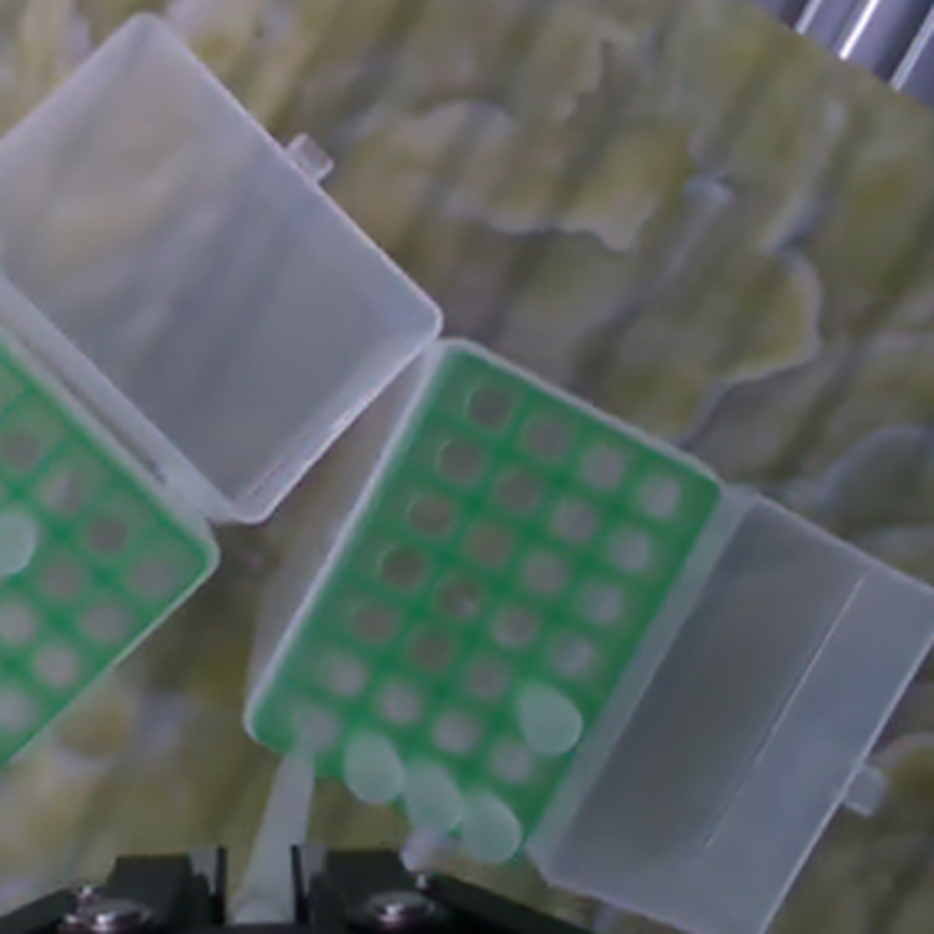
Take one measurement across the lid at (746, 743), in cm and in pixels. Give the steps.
Physical size ≈ 13.9 cm
Edges: (650, 915), (856, 548)
Size in pixels = √((856 - 650)² + (915 - 548)²) = 421 px
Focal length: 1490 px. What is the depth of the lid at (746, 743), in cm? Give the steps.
Distance from the camera = focal length · physical size / size in pixels = 1490 · 13.9 / 421 = 49.2 cm
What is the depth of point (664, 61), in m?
0.526
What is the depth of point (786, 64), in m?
0.528
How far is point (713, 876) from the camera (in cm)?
50.4
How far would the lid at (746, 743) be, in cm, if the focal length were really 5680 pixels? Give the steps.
Distance from the camera = focal length · physical size / size in pixels = 5680 · 13.9 / 421 = 187.5 cm
